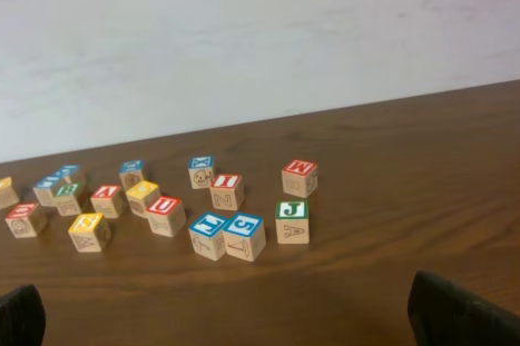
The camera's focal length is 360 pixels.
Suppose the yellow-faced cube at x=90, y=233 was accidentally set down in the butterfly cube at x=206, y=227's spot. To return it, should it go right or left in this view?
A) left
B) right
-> A
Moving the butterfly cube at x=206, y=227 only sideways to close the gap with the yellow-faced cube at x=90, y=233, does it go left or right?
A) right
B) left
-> B
